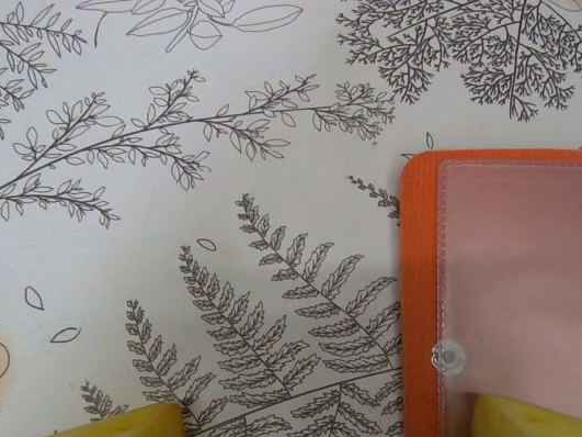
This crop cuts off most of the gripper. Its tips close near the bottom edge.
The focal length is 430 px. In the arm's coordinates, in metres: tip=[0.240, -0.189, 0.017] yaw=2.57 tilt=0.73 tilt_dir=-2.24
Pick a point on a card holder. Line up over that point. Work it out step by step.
Card holder: at (534, 280)
Spot straight below the gripper: (326, 419)
Error right in the picture: about 0.051 m
Error up in the picture: about 0.032 m
Picture right, in the arm's axes = (cos(yaw), sin(yaw)) = (cos(2.57), sin(2.57)) = (-0.841, 0.541)
Picture up, in the arm's axes = (-sin(yaw), cos(yaw)) = (-0.541, -0.841)
Move = error right * picture right + error up * picture up = 0.051 * (-0.841, 0.541) + 0.032 * (-0.541, -0.841) = (-0.060, 0.001) m
New position = tip + move = (0.240, -0.189) + (-0.060, 0.001) = (0.180, -0.188) m
Length of the move = sqrt((-0.060)^2 + 0.001^2) = 0.060 m
Lined up already (within 0.02 m)? 0.060 >= 0.02, so no
